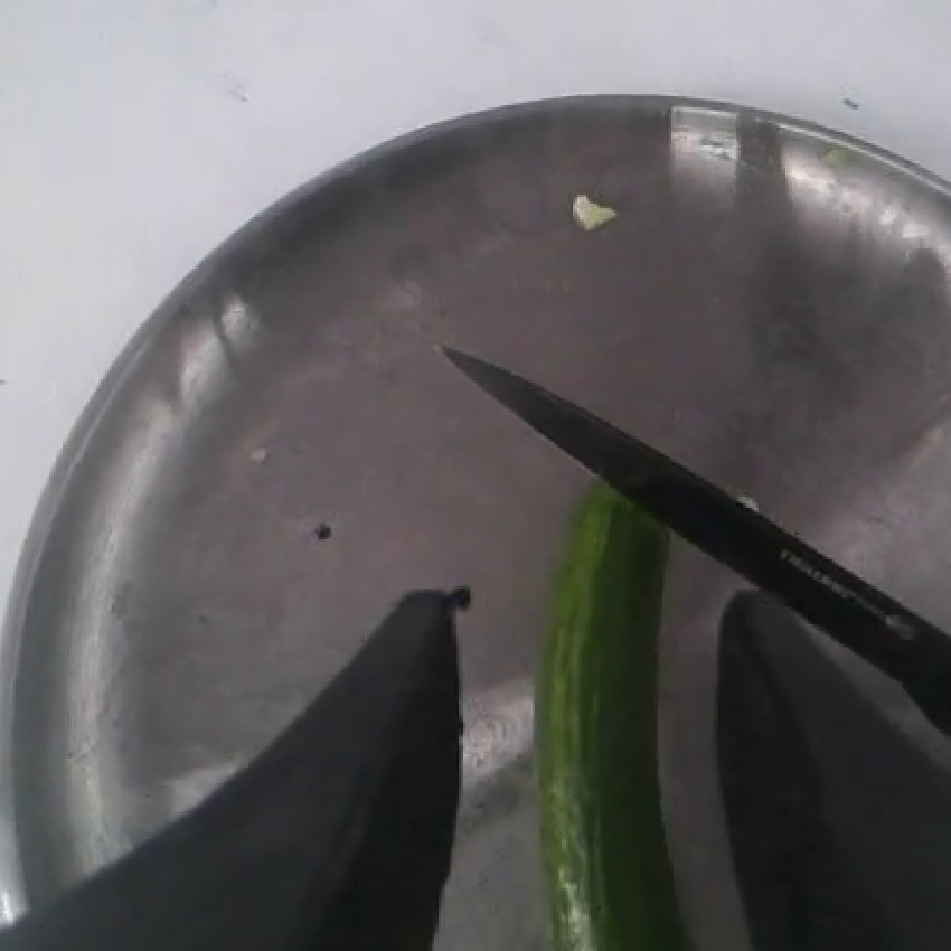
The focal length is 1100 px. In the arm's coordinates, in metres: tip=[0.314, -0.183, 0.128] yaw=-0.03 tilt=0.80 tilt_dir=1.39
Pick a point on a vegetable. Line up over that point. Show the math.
Vegetable: pixel (603, 766)
Going straight down, the gripper lands at: (499, 769)
Gap right in the picture ~ 0.017 m
Gap up in the picture ~ 0.000 m
Picture right, in the arm's axes = (cos(yaw), sin(yaw)) = (cos(-0.03), sin(-0.03)) = (1.000, -0.030)
Picture up, in the arm's axes = (-sin(yaw), cos(yaw)) = (0.030, 1.000)
Move = gap right * picture right + gap up * picture up = 0.017 * (1.000, -0.030) + 0.000 * (0.030, 1.000) = (0.017, -0.001) m
Target = tip + move = (0.314, -0.183) + (0.017, -0.001) = (0.331, -0.184) m
Distance to move = sqrt(0.017**2 + (-0.001)**2) = 0.017 m
Lined up before the move (within 0.02 m)? 0.017 < 0.02, so yes
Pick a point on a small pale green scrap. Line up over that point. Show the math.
Small pale green scrap: pixel (591, 215)
Going straight down, the gripper lands at: (499, 769)
Gap right in the picture ~ 0.019 m
Gap up in the picture ~ 0.131 m
Picture right, in the arm's axes = (cos(yaw), sin(yaw)) = (cos(-0.03), sin(-0.03)) = (1.000, -0.030)
Picture up, in the arm's axes = (-sin(yaw), cos(yaw)) = (0.030, 1.000)
Move = gap right * picture right + gap up * picture up = 0.019 * (1.000, -0.030) + 0.131 * (0.030, 1.000) = (0.023, 0.130) m
Target = tip + move = (0.314, -0.183) + (0.023, 0.130) = (0.337, -0.053) m
Distance to move = sqrt(0.023**2 + 0.130**2) = 0.132 m
Lined up before the move (within 0.02 m)? 0.132 >= 0.02, so no
